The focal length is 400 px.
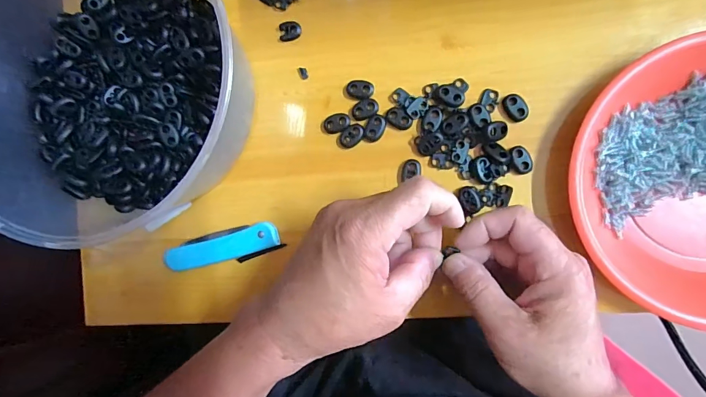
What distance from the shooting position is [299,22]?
1.086ft

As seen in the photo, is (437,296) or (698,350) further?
(698,350)

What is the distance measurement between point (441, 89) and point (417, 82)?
0.022m

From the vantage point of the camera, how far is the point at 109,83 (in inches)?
13.53

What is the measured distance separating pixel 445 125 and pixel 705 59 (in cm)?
17.6

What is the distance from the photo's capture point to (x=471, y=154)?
0.312m

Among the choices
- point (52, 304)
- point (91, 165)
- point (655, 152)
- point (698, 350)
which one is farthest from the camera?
point (698, 350)

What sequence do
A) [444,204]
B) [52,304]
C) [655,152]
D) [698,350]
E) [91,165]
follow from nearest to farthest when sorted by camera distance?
[444,204], [655,152], [91,165], [52,304], [698,350]

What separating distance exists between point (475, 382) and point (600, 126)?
9.58 inches

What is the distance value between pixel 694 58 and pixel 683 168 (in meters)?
0.075

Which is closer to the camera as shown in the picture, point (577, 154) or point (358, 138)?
point (577, 154)

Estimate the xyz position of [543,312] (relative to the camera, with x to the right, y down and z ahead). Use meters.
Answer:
(0.112, 0.067, 0.235)

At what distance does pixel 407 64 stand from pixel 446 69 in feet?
0.102

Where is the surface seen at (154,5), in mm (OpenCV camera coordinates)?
(-160, -156, 323)

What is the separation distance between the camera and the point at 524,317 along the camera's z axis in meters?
0.240

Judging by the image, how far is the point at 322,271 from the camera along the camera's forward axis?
8.92 inches

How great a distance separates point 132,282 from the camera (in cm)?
35.8

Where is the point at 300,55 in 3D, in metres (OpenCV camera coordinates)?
(-0.044, -0.119, 0.334)

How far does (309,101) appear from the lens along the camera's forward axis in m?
0.332

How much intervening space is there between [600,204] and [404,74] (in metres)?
0.174

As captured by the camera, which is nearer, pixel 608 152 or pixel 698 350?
pixel 608 152

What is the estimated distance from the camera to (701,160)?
0.275 metres

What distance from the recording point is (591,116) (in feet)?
0.907
